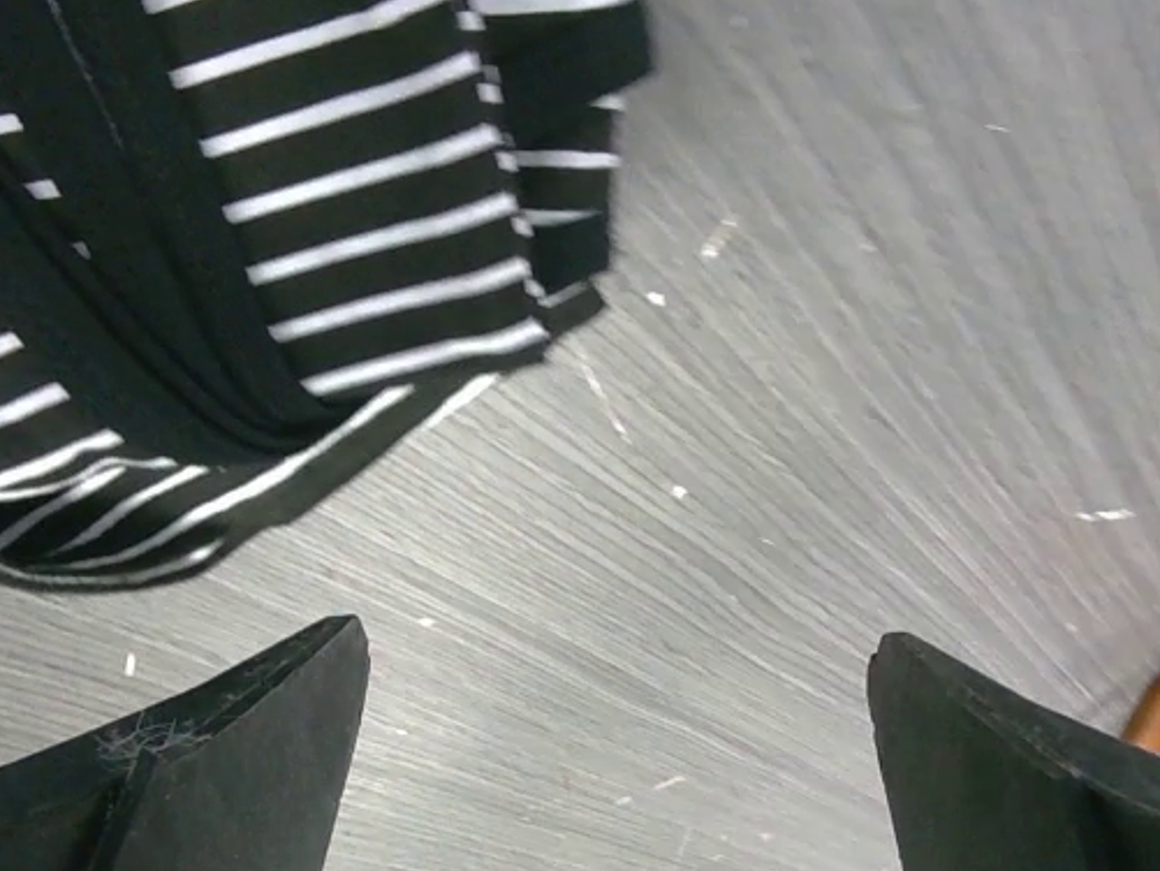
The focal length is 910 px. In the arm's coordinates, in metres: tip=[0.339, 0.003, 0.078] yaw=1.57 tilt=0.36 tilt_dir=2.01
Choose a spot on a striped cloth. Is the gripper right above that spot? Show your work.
Striped cloth: pixel (404, 130)
Going straight down, the gripper lands at: (515, 409)
Gap right in the picture ≈ -0.018 m
Gap up in the picture ≈ 0.069 m
Picture right, in the arm's axes = (cos(yaw), sin(yaw)) = (cos(1.57), sin(1.57)) = (0.001, 1.000)
Picture up, in the arm's axes = (-sin(yaw), cos(yaw)) = (-1.000, 0.001)
Move = gap right × picture right + gap up × picture up = -0.018 × (0.001, 1.000) + 0.069 × (-1.000, 0.001) = (-0.069, -0.018) m
New position = tip + move = (0.339, 0.003) + (-0.069, -0.018) = (0.270, -0.015) m
Distance to move = √((-0.069)² + (-0.018)²) = 0.071 m
Lined up (within 0.02 m)? 0.071 ≥ 0.02, so no
